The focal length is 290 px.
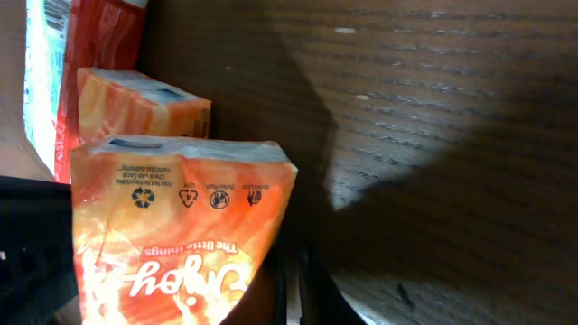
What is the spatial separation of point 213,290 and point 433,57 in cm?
7.8

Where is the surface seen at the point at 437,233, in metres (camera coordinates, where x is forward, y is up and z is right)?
(0.072, -0.018, 0.037)

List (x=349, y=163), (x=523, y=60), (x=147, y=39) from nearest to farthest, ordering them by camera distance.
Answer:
(x=523, y=60), (x=349, y=163), (x=147, y=39)

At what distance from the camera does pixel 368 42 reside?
7.3 centimetres

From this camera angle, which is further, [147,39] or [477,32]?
[147,39]

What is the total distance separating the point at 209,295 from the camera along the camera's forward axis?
0.251 ft

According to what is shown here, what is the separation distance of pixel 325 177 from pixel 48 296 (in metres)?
0.08

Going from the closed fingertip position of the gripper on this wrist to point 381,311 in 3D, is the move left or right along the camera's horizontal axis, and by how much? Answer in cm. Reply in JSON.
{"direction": "right", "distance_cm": 2.8}

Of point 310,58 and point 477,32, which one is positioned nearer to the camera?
point 477,32

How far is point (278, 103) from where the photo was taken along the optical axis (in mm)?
93

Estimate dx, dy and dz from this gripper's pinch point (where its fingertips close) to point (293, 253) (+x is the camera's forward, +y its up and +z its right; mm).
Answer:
(6, 3, 3)

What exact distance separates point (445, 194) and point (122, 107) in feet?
0.33

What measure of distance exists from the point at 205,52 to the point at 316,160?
0.06m

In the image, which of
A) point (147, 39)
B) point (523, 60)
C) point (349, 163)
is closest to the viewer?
point (523, 60)

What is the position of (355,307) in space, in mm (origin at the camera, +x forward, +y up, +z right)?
(90, -45, 21)

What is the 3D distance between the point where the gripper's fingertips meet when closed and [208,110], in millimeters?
62

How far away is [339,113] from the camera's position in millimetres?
81

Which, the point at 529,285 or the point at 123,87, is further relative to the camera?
the point at 123,87

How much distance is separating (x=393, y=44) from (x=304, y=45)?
25mm

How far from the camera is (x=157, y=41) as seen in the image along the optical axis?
0.12m

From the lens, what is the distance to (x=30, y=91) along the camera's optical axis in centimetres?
16.0

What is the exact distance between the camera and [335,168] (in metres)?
0.09

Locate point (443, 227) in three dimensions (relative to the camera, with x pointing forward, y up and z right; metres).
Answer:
(0.071, -0.016, 0.038)

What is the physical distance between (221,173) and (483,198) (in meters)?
0.06

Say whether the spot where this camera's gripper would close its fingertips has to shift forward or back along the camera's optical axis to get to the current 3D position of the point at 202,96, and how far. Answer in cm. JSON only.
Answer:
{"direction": "forward", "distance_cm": 1.8}

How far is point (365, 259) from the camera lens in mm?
85

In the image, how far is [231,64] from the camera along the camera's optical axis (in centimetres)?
10.2
